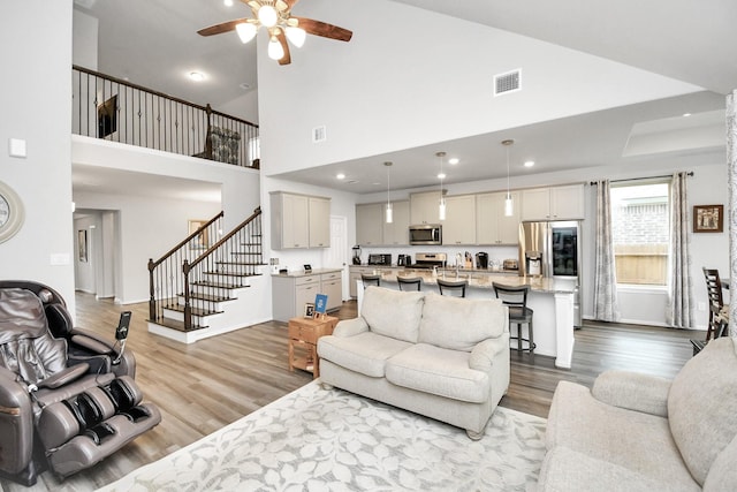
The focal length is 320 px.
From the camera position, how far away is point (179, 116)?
8.98 m

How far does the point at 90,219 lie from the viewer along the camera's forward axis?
9.57 metres

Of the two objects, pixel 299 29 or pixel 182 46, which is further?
pixel 182 46

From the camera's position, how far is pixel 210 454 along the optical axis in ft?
7.59

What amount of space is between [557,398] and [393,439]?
1.22 meters

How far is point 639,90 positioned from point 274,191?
5462 mm

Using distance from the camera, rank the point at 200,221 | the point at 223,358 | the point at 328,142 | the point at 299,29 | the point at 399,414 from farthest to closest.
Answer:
1. the point at 200,221
2. the point at 328,142
3. the point at 223,358
4. the point at 299,29
5. the point at 399,414

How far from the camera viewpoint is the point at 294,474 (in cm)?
210

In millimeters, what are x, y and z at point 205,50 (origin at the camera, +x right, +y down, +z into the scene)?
(-3586, -4308, 7023)

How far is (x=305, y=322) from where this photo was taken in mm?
3703

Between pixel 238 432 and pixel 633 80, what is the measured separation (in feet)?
15.2

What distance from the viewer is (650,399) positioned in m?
1.90

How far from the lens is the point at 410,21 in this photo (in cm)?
425

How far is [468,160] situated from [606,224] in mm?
2831

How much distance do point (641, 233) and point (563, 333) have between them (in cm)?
364

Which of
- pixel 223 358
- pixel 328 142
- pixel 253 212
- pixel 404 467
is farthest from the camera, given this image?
pixel 253 212

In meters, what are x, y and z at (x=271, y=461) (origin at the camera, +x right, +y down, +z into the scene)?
(-0.68, 1.50, 2.22)

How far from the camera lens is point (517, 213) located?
6.21 metres

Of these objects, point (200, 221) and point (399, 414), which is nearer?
point (399, 414)

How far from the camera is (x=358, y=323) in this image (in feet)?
11.6

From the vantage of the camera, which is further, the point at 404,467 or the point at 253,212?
the point at 253,212

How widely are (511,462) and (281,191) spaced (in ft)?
17.8

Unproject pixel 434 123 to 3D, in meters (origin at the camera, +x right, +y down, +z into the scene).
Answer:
(0.85, -1.57, 4.10)
